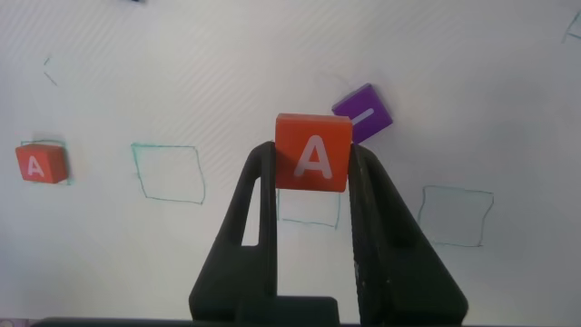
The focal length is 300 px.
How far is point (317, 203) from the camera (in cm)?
23.6
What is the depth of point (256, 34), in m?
0.200
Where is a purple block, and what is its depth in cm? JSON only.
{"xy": [361, 107], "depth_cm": 19.1}
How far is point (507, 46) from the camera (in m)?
0.182
